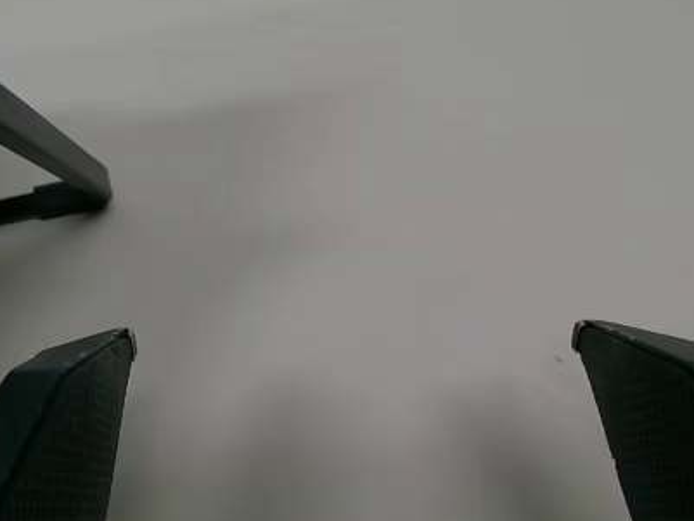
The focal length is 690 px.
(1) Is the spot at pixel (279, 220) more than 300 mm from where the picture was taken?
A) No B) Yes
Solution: A
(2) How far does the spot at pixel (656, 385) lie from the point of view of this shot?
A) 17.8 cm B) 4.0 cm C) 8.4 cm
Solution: C
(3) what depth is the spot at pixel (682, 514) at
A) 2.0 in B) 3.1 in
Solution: B
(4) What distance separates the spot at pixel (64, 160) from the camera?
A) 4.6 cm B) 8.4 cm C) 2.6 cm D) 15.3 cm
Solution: D
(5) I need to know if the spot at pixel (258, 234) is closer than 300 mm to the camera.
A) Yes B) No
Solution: A
